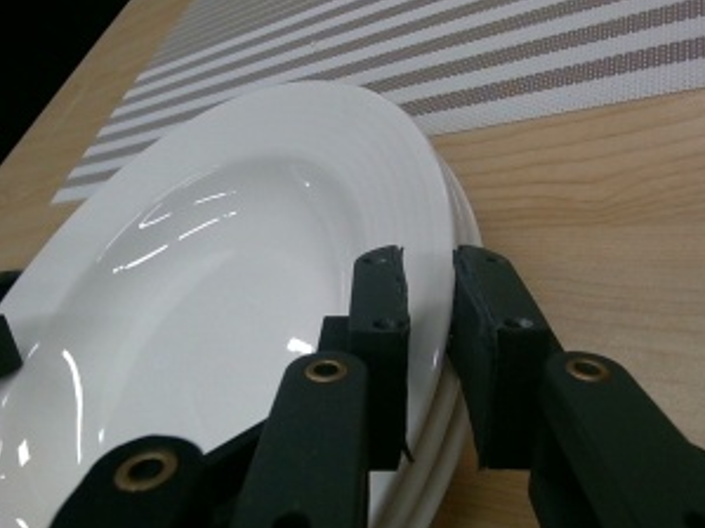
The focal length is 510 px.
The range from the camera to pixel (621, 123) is 6.8 in.
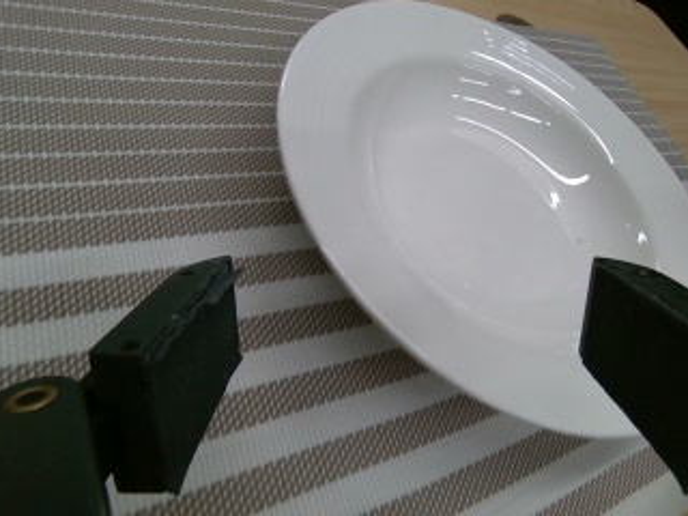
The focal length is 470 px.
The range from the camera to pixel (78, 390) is 2.5 in.
